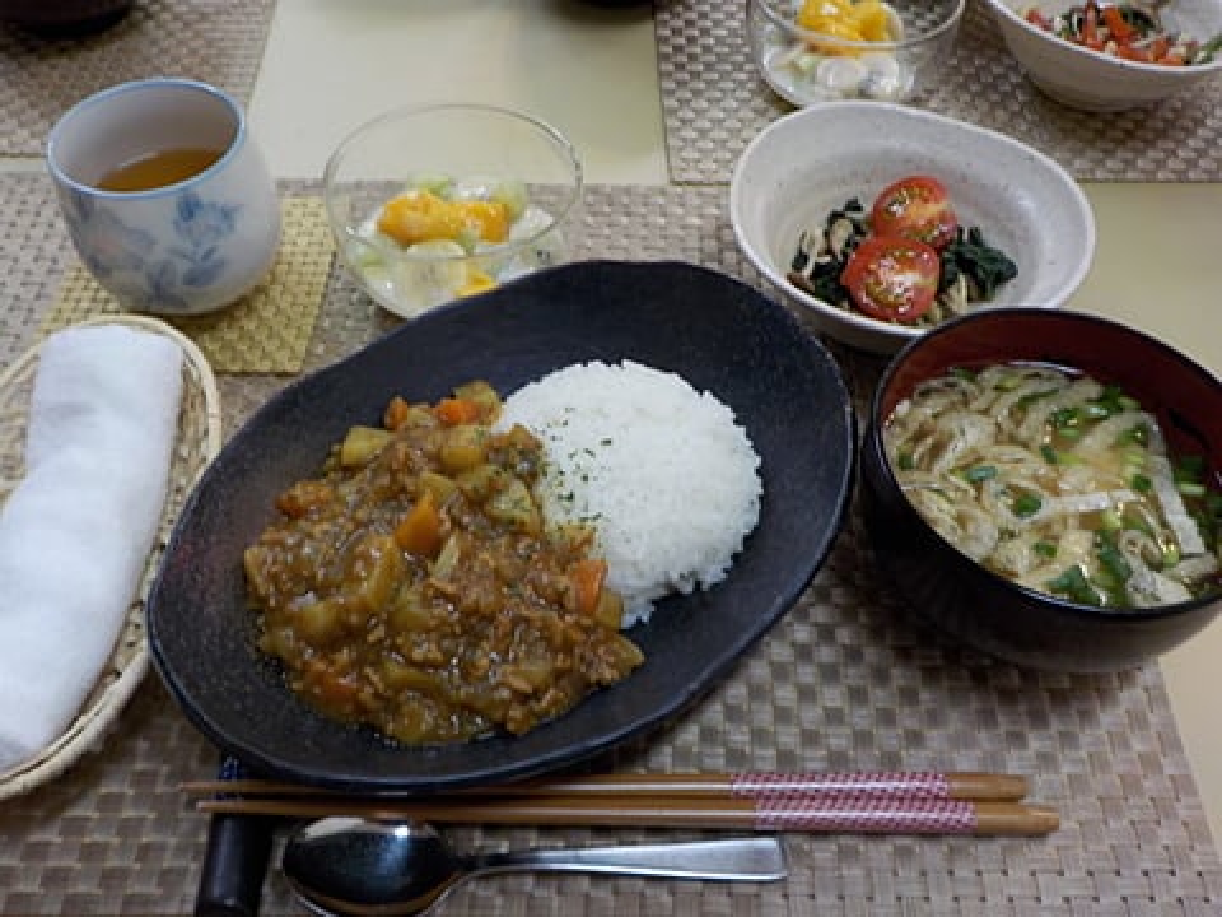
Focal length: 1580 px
Euclidean the straw coaster seen at (x=248, y=319)–the wooden chopstick seen at (x=681, y=803)	24.4 cm.
depth at the white salad bowl seen at (x=887, y=156)	59.1 cm.
the wooden chopstick seen at (x=681, y=803) vs the ceramic cup with blue pattern nearer	The wooden chopstick.
the ceramic cup with blue pattern measured width	8.3 cm.
